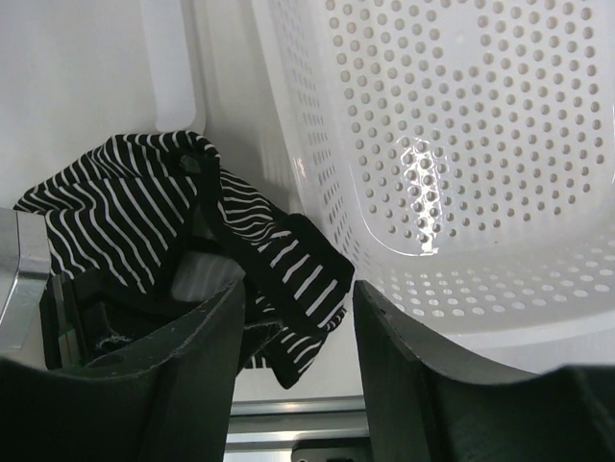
Now find how far the point at column 347, row 17 is from the basket at column 461, row 144. Use centimetres. Answer: roughly 11.9 cm
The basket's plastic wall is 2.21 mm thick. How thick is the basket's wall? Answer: The basket's wall is 2.21 mm thick.
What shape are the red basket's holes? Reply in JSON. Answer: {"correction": "the basket is white, not red", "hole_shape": "round"}
Find the real distance, not the image one, between the point at column 611, row 192 and the point at column 307, row 427. Use centimetres. Answer: roughly 29.7 cm
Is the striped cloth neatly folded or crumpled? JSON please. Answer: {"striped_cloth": "crumpled"}
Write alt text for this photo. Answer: Black gripper fingers hover over a black-and-white striped cloth beside a white plastic basket with holes.
Let me check the distance from the point at column 322, row 82 to the point at column 405, row 381. Use centimetres. Answer: roughly 23.4 cm
Which is more close to camera, the point at column 307, row 427 or the basket at column 461, row 144? Answer: the basket at column 461, row 144
